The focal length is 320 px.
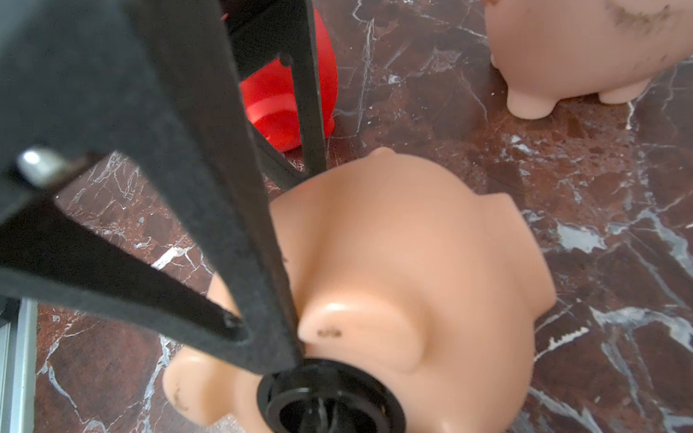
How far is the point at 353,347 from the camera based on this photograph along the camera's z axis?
0.07 m

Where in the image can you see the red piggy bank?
(288,101)

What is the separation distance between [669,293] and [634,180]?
6.0 centimetres

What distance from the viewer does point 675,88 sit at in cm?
20.8

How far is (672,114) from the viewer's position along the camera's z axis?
0.656ft

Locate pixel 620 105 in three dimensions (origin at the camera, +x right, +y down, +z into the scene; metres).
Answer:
(0.168, -0.063, 0.211)

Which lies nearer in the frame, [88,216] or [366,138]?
[366,138]

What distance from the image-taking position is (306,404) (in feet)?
0.28

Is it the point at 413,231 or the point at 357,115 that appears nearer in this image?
the point at 413,231

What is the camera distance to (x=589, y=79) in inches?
7.32

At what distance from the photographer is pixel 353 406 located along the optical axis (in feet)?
0.26

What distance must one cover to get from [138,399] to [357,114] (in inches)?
9.52

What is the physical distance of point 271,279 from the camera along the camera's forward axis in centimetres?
6.0

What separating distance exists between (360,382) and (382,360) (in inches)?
0.46

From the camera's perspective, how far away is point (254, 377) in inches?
3.36

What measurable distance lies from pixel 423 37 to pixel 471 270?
265 mm

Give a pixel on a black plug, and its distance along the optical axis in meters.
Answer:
(388, 415), 0.081 meters

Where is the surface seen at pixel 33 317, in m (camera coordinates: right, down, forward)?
(-0.254, 0.076, 0.235)

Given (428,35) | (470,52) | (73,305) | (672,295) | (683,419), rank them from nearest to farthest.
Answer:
1. (73,305)
2. (683,419)
3. (672,295)
4. (470,52)
5. (428,35)
